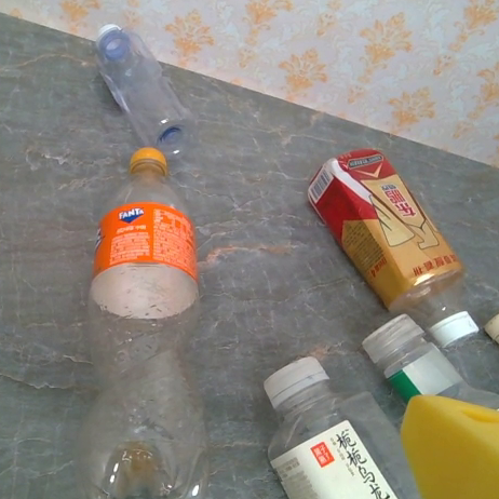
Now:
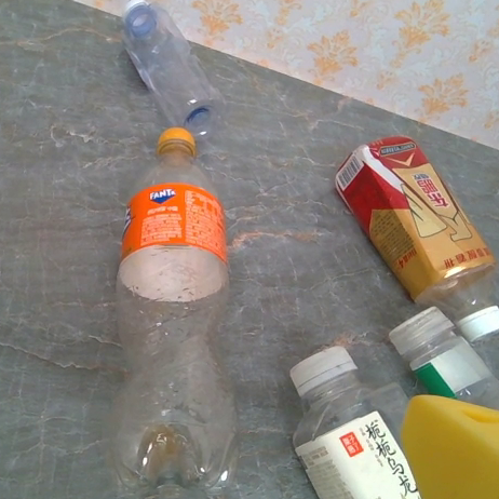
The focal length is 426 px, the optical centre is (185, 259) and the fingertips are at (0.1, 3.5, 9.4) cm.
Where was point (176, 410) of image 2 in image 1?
[143, 427]
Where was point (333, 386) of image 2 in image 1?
[304, 396]
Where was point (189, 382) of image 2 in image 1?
[156, 399]
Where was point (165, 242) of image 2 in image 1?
[133, 260]
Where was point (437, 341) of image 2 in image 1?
[409, 348]
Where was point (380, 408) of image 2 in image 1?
[353, 417]
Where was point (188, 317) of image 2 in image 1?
[156, 333]
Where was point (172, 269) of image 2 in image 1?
[139, 287]
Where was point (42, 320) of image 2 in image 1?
[16, 341]
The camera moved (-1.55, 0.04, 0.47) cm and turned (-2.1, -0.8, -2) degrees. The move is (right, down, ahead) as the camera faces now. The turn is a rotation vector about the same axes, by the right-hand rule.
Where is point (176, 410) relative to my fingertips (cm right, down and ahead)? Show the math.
Same point in image 1: (143, 427)
Lens distortion: small
Without the rotation = (143, 427) rotated by (2.1, 0.8, 2) degrees = (144, 408)
Parallax in x = 144 − 176 = -32 px
Pixels from centre = 144 − 185 = -41 px
Depth = (focal length × move right − pixels from centre × move ahead) / parallax = (426 × (-1.55) − (-41) × 0.47) / (-32) = (-660.3 − (-19.27)) / (-32) = -641.03 / (-32) = 20.0 cm
Right of the camera = (x − centre x) × depth / focal length = (176 − 185) × 20.0 / 426 = -0.4 cm
Down from the camera = (y − centre y) × depth / focal length = (410 − 259) × 20.0 / 426 = 7.1 cm
Offset = (right, down, depth) − fingertips = (-0.4, 7.1, 20.0) − (0.1, 3.5, 9.4) = (-0.5, 3.6, 10.6) cm
Is that point where the fingertips would close? no
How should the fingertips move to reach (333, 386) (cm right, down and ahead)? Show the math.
Same point in image 1: (304, 396)
Lens distortion: small
Without the rotation = (304, 396) rotated by (2.1, 0.8, 2) degrees = (305, 384)
Parallax in x = 305 − 333 = -28 px
Pixels from centre = 305 − 185 = 120 px
Depth = (focal length × move right − pixels from centre × move ahead) / parallax = (426 × (-1.55) − 120 × 0.47) / (-28) = (-660.3 − 56.4) / (-28) = -716.7 / (-28) = 25.6 cm
Right of the camera = (x − centre x) × depth / focal length = (333 − 185) × 25.6 / 426 = 8.9 cm
Down from the camera = (y − centre y) × depth / focal length = (386 − 259) × 25.6 / 426 = 7.6 cm
Offset = (right, down, depth) − fingertips = (8.9, 7.6, 25.6) − (0.1, 3.5, 9.4) = (8.8, 4.1, 16.2) cm
Is that point where the fingertips would close? no
